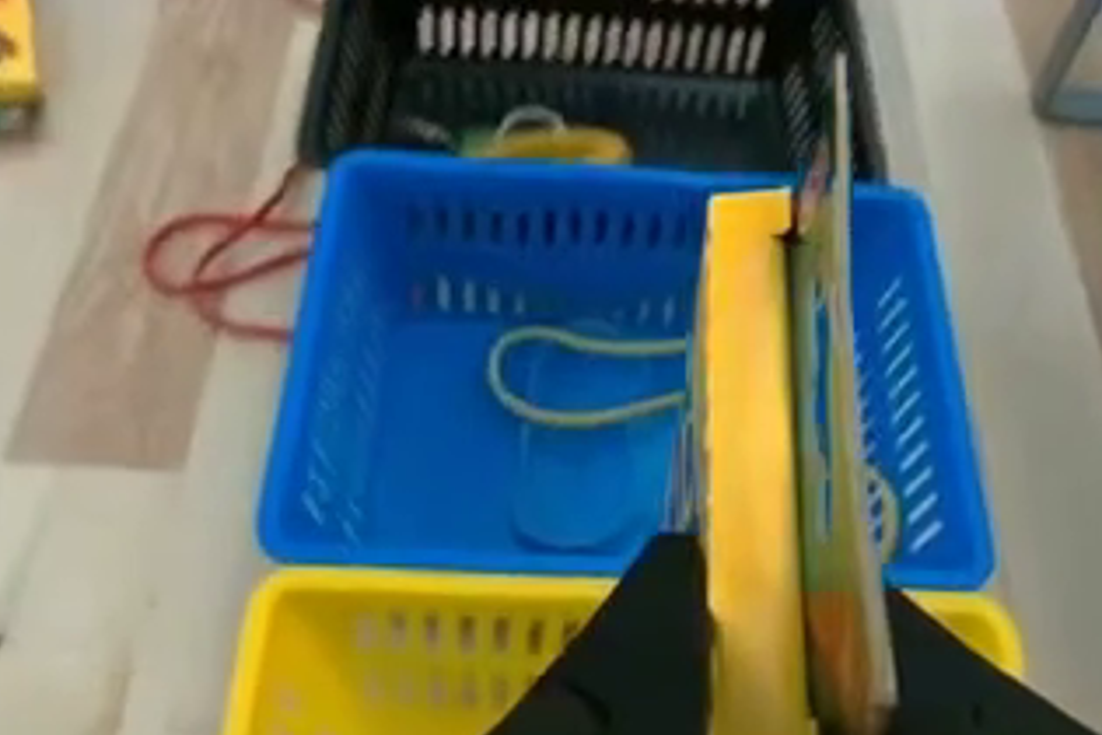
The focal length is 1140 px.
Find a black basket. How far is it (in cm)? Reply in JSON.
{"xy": [655, 29], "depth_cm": 37.7}
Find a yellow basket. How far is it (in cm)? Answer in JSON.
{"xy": [393, 659], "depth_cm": 23.7}
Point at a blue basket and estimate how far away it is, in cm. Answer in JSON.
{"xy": [470, 246], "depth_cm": 30.4}
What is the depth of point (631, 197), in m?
0.29
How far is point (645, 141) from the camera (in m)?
0.38
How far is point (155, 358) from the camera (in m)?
0.31
